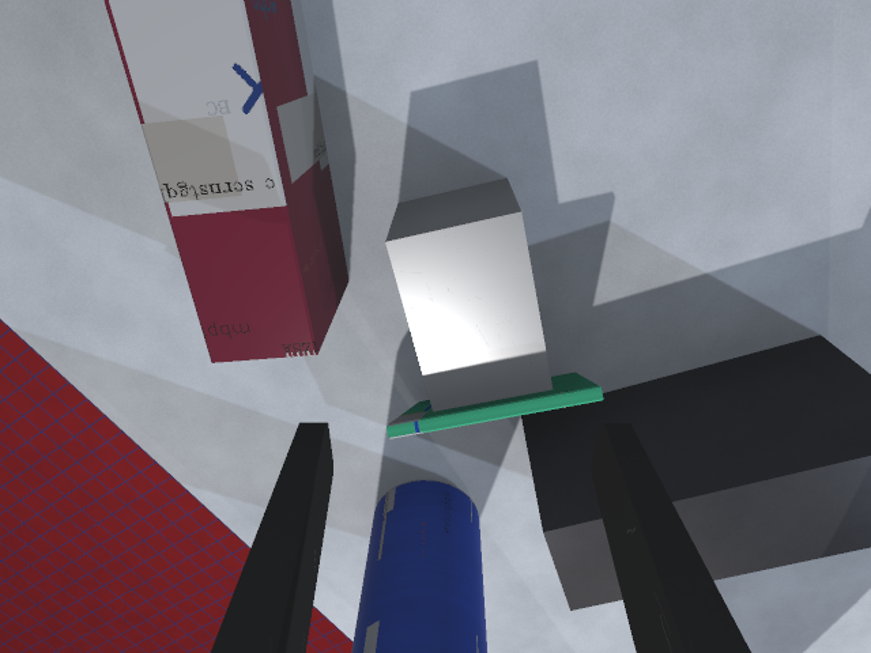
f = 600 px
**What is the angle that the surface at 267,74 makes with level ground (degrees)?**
90

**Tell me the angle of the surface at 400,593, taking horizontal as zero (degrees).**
90

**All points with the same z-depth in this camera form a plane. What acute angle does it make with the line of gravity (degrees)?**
65

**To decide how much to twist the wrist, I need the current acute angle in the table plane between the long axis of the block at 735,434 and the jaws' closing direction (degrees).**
19

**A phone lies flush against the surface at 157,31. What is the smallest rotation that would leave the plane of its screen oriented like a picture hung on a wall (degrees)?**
90

